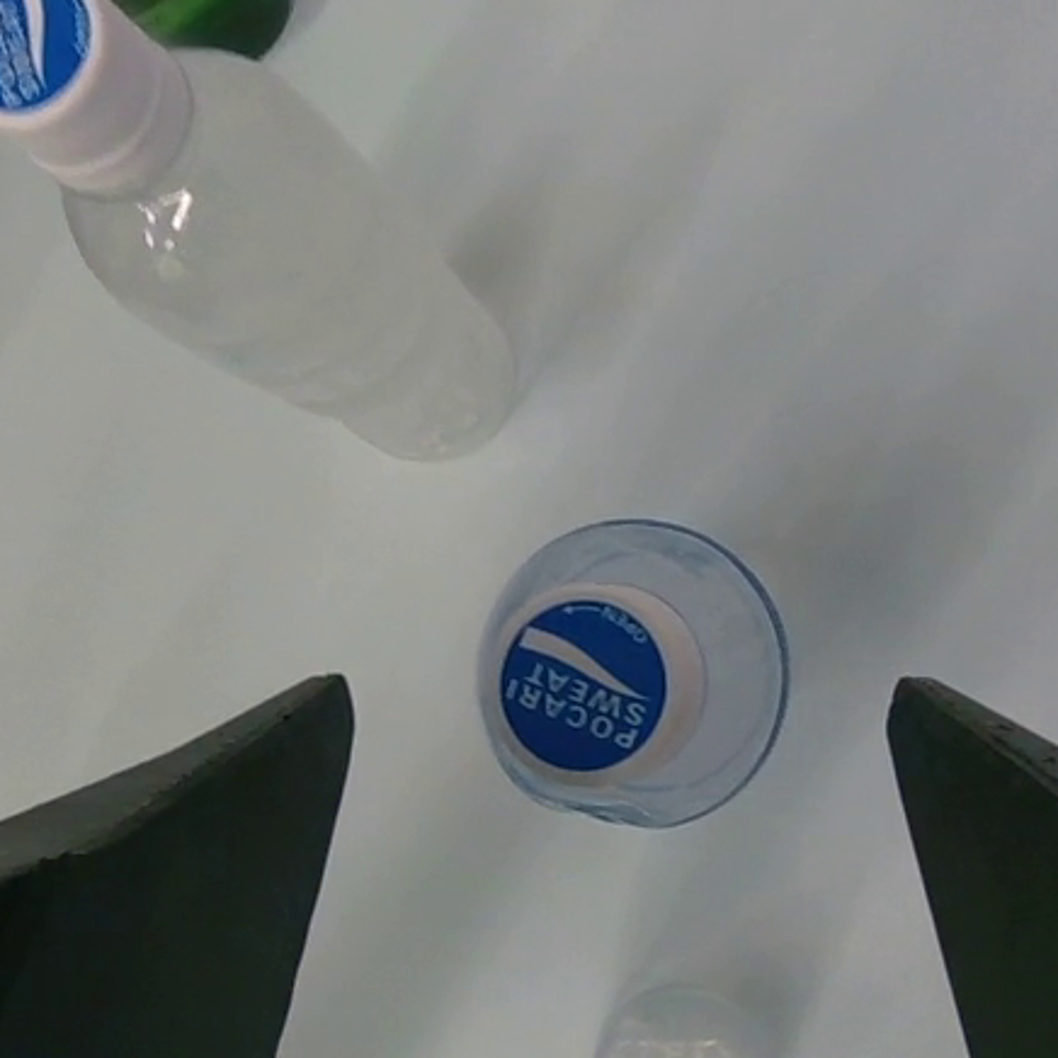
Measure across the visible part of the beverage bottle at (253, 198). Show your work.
True size ≈ 6.0 cm
Opposite edges: (136, 315), (327, 125)
Size in pixels = sqrt((327 - 136)^2 + (315 - 125)^2) = 269 px
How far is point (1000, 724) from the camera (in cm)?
12.1
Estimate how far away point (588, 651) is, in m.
0.14
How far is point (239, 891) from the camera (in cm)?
10.9
